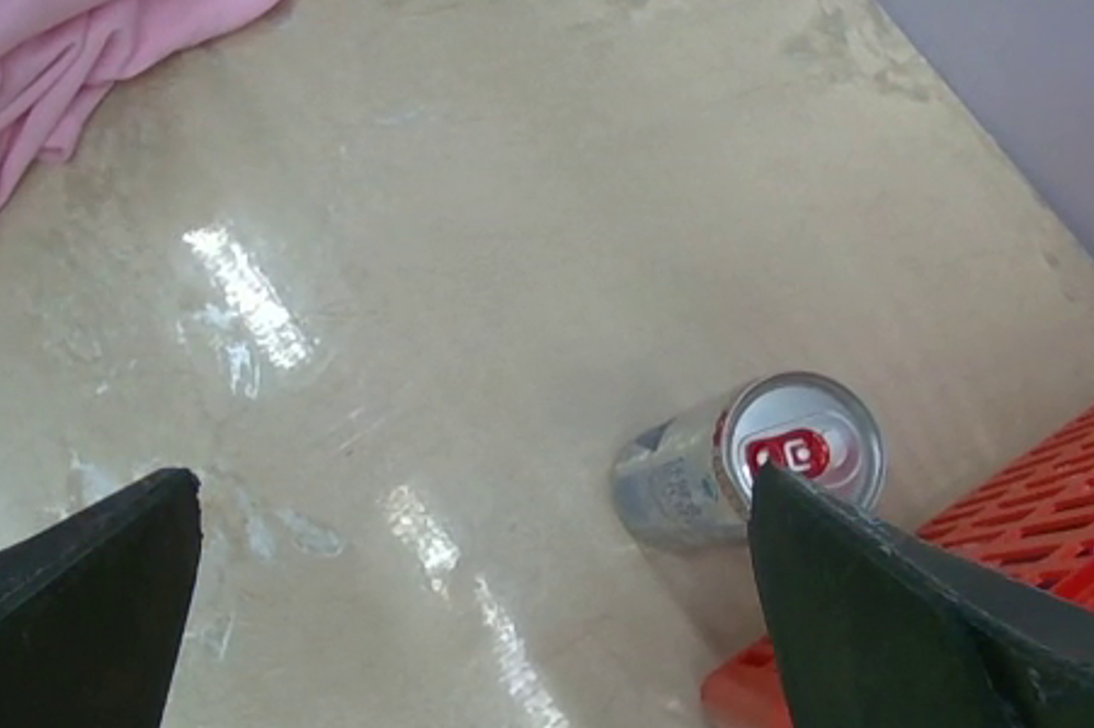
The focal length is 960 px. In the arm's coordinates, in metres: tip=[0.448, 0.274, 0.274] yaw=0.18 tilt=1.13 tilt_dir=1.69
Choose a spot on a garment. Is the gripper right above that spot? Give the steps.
Garment: pixel (3, 20)
Going straight down, the gripper lands at: (405, 569)
Error right in the image: about -0.157 m
Error up in the image: about 0.196 m
Image right, in the arm's axes = (cos(yaw), sin(yaw)) = (cos(0.18), sin(0.18)) = (0.984, 0.179)
Image up, in the arm's axes = (-sin(yaw), cos(yaw)) = (-0.179, 0.984)
Move = error right * image right + error up * image up = -0.157 * (0.984, 0.179) + 0.196 * (-0.179, 0.984) = (-0.190, 0.165) m
Target = tip + move = (0.448, 0.274) + (-0.190, 0.165) = (0.258, 0.439) m
Length of the move = sqrt((-0.190)^2 + 0.165^2) = 0.252 m
Lined up (within 0.02 m)? 0.252 >= 0.02, so no
